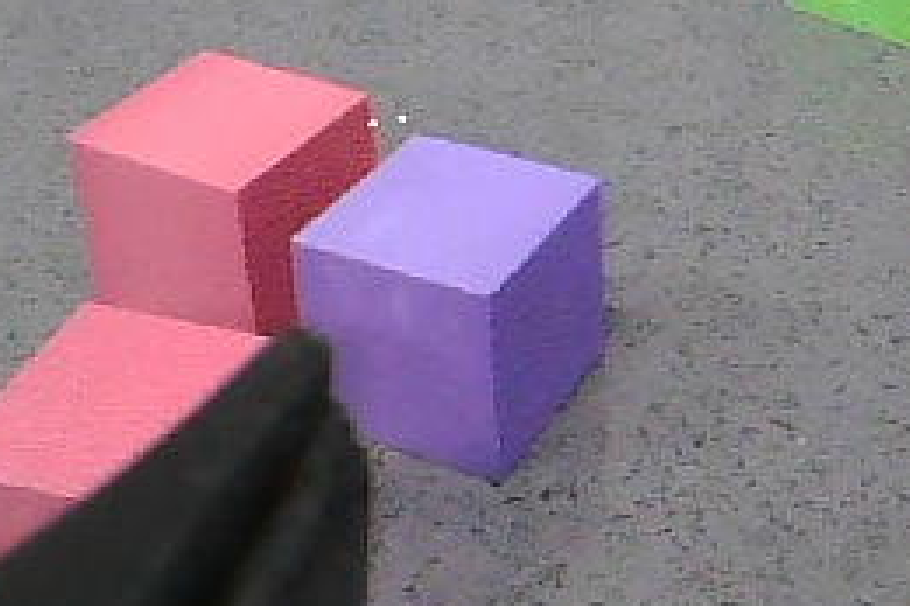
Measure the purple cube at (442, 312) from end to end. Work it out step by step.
Real size ≈ 8.2 cm
Edge pixels: (407, 449), (485, 151)
Size in pixels = √((485 − 407)² + (449 − 151)²) = 308 px
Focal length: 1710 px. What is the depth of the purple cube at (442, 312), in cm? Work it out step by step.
Distance = focal length × real size ÷ size in pixels = 1710 × 8.2 ÷ 308 = 45.5 cm
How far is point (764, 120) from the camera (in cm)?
61.7
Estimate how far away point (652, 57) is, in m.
0.659
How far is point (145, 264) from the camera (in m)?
0.493
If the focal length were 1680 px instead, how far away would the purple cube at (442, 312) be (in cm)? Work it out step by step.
Distance = focal length × real size ÷ size in pixels = 1680 × 8.2 ÷ 308 = 44.7 cm
